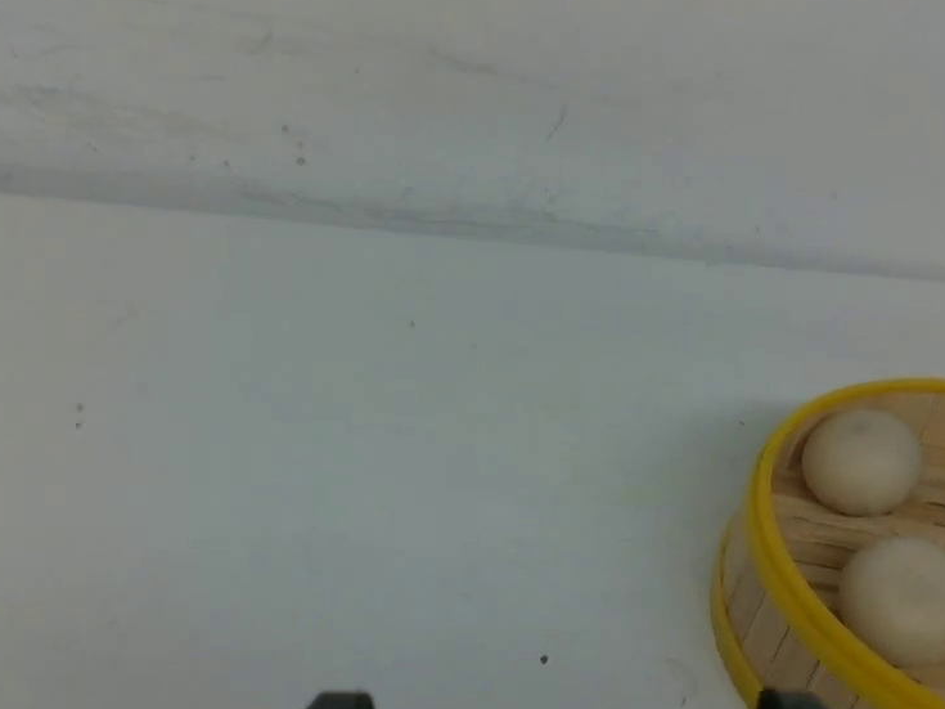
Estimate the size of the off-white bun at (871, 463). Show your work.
True size ≈ 5.3 cm
Opposite edges: (801, 463), (922, 463)
Apparent size = 922 − 801 = 121 px
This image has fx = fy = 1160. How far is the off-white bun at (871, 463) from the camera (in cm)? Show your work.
Distance from the camera = focal length × true size ÷ apparent size = 1160 × 5.3 ÷ 121 = 50.8 cm
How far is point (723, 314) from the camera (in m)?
0.711
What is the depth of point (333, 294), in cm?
66.1
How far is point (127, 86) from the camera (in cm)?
67.1
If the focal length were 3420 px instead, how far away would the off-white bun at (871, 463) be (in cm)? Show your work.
Distance from the camera = focal length × true size ÷ apparent size = 3420 × 5.3 ÷ 121 = 149.8 cm
